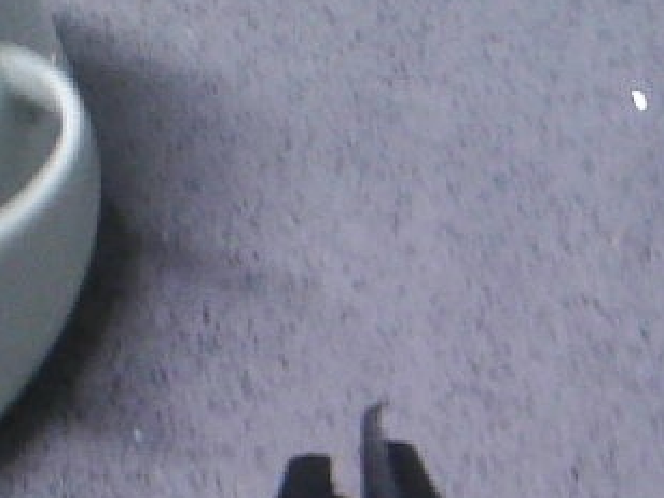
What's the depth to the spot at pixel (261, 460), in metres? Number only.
0.330
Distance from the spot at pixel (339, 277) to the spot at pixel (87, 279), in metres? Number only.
0.089
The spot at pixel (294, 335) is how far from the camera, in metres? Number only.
0.358
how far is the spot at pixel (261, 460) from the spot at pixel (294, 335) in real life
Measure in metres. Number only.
0.047
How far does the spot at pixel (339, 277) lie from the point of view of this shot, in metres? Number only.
0.372
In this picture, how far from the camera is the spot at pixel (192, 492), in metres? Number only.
0.324
